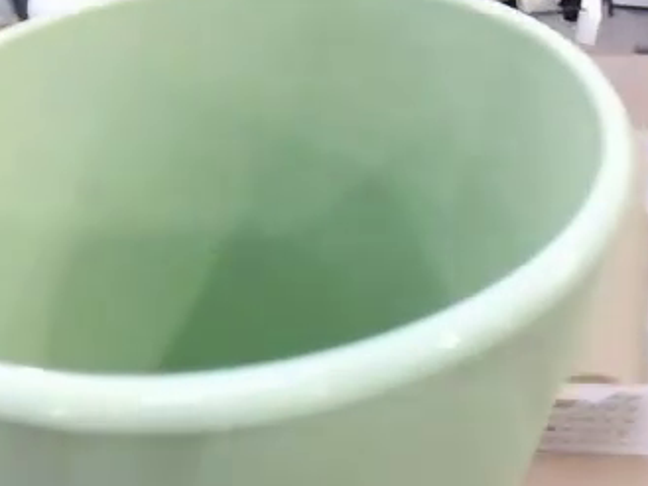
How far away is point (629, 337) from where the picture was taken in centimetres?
42.6

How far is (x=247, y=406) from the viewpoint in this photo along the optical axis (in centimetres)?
5.1

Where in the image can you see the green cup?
(227, 292)

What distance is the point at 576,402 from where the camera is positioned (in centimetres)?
38.4

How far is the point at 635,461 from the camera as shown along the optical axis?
407 mm

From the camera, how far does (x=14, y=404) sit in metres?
0.051
